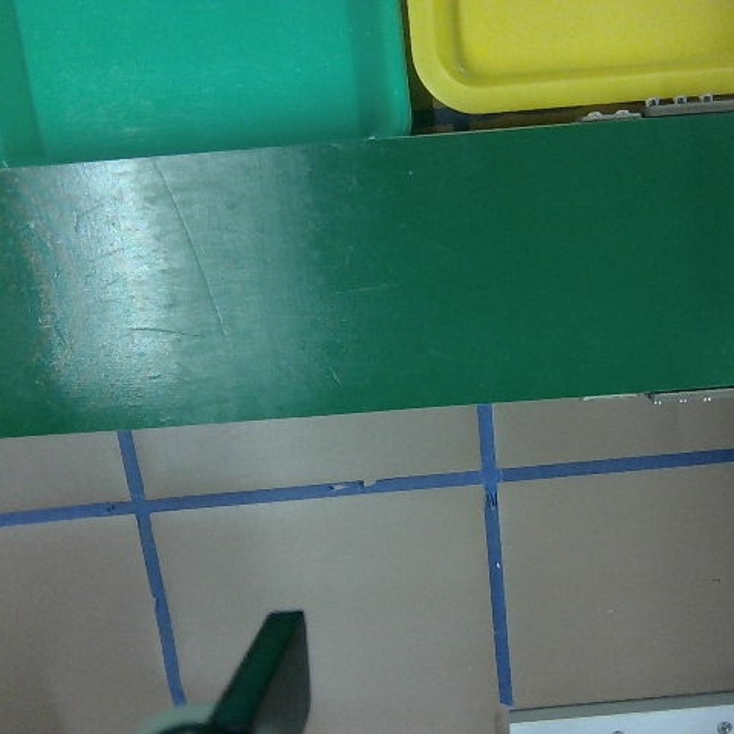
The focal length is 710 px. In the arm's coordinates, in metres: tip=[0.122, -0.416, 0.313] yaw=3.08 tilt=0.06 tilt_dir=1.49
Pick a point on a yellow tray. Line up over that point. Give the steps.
Yellow tray: at (485, 54)
Where the gripper would land: (488, 393)
Offset right in the image ≈ 0.004 m
Offset up in the image ≈ 0.197 m
Image right, in the arm's axes = (cos(yaw), sin(yaw)) = (cos(3.08), sin(3.08)) = (-0.998, 0.062)
Image up, in the arm's axes = (-sin(yaw), cos(yaw)) = (-0.062, -0.998)
Move = offset right · image right + offset up · image up = 0.004 · (-0.998, 0.062) + 0.197 · (-0.062, -0.998) = (-0.016, -0.196) m
New position = tip + move = (0.122, -0.416) + (-0.016, -0.196) = (0.106, -0.612) m
Length of the move = √((-0.016)² + (-0.196)²) = 0.197 m
Lined up before moving (within 0.02 m)? 0.197 ≥ 0.02, so no
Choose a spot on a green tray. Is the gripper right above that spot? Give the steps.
Green tray: at (81, 80)
Where the gripper would land: (488, 393)
Offset right in the image ≈ -0.241 m
Offset up in the image ≈ 0.189 m
Image right, in the arm's axes = (cos(yaw), sin(yaw)) = (cos(3.08), sin(3.08)) = (-0.998, 0.062)
Image up, in the arm's axes = (-sin(yaw), cos(yaw)) = (-0.062, -0.998)
Move = offset right · image right + offset up · image up = -0.241 · (-0.998, 0.062) + 0.189 · (-0.062, -0.998) = (0.229, -0.204) m
New position = tip + move = (0.122, -0.416) + (0.229, -0.204) = (0.351, -0.620) m
Length of the move = √(0.229² + (-0.204)²) = 0.307 m
Lined up (within 0.02 m)? 0.307 ≥ 0.02, so no
